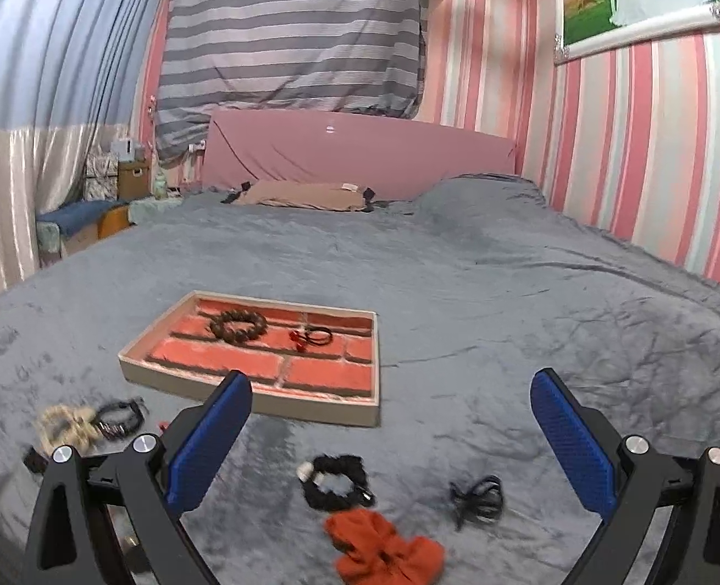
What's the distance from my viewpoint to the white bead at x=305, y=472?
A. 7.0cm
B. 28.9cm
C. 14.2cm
B.

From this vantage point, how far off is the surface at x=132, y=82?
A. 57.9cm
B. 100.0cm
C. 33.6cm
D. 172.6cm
D.

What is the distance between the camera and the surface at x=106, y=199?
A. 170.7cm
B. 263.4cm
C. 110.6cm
A.

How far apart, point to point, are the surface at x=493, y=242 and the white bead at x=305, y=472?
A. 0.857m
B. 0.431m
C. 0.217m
A.

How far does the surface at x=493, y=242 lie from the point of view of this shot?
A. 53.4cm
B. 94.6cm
B.

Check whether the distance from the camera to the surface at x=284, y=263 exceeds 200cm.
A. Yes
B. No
B.

